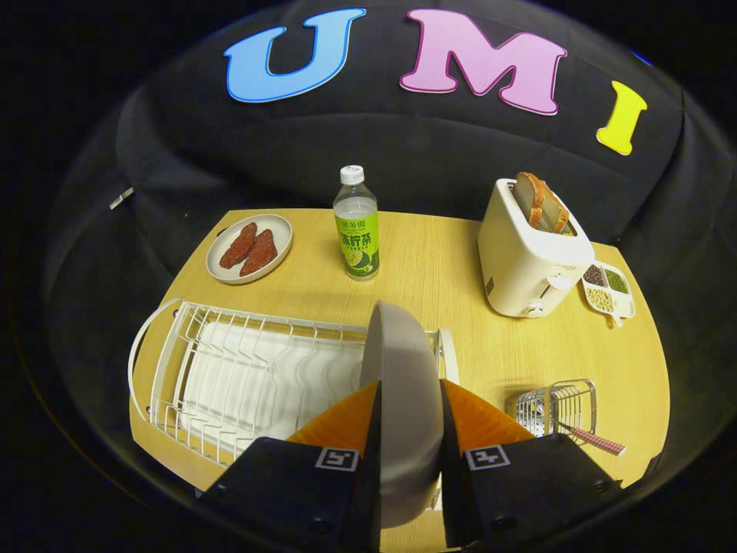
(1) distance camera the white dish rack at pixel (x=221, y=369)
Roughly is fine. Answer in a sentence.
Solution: By my estimate, the white dish rack at pixel (x=221, y=369) is 32 centimetres from the camera.
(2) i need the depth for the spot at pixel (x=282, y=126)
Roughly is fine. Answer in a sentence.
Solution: The distance between the lens and the spot at pixel (x=282, y=126) is 43 centimetres.
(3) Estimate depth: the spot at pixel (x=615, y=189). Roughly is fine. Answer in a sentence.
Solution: From the viewpoint of this photo, the spot at pixel (x=615, y=189) is 41 centimetres away.
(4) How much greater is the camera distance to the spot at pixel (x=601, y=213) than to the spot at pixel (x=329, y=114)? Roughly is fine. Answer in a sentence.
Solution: Compared with the spot at pixel (x=329, y=114), the spot at pixel (x=601, y=213) is farther from the lens by 9 centimetres.
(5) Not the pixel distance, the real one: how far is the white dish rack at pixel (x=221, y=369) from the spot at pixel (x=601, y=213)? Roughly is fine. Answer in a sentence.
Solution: From the white dish rack at pixel (x=221, y=369) to the spot at pixel (x=601, y=213) it is 103 centimetres.
